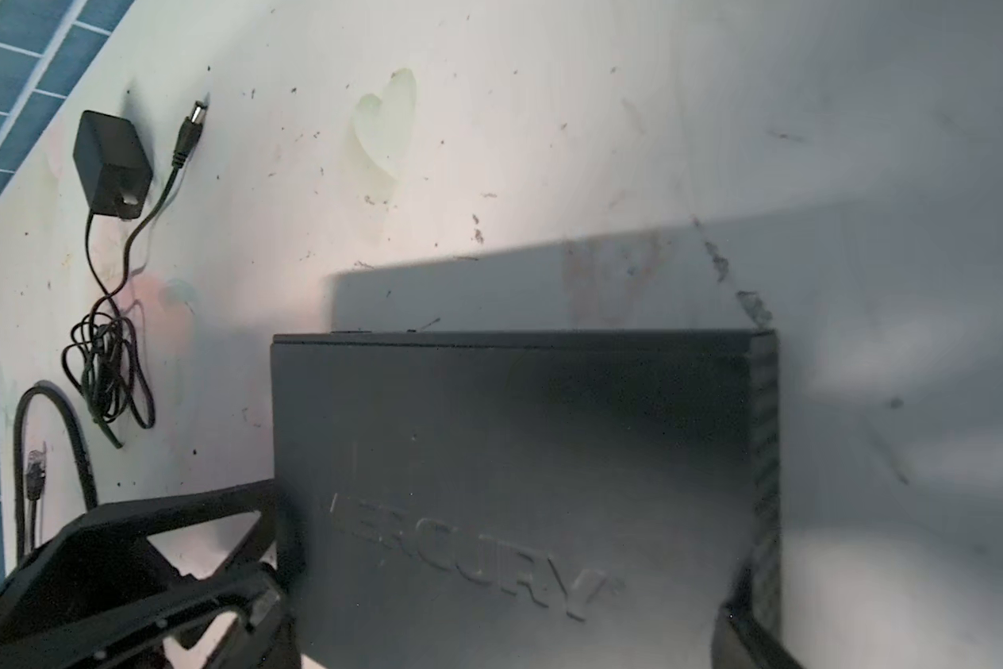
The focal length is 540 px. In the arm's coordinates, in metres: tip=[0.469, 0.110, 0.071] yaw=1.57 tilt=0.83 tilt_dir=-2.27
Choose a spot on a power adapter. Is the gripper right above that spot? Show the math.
Power adapter: pixel (111, 161)
Going straight down, the gripper lands at: (564, 591)
Gap right in the picture ≈ -0.297 m
Gap up in the picture ≈ 0.146 m
Picture right, in the arm's axes = (cos(yaw), sin(yaw)) = (cos(1.57), sin(1.57)) = (0.001, 1.000)
Picture up, in the arm's axes = (-sin(yaw), cos(yaw)) = (-1.000, 0.001)
Move = gap right × picture right + gap up × picture up = -0.297 × (0.001, 1.000) + 0.146 × (-1.000, 0.001) = (-0.146, -0.297) m
New position = tip + move = (0.469, 0.110) + (-0.146, -0.297) = (0.323, -0.187) m
Distance to move = √((-0.146)² + (-0.297)²) = 0.331 m
Lined up (within 0.02 m)? 0.331 ≥ 0.02, so no
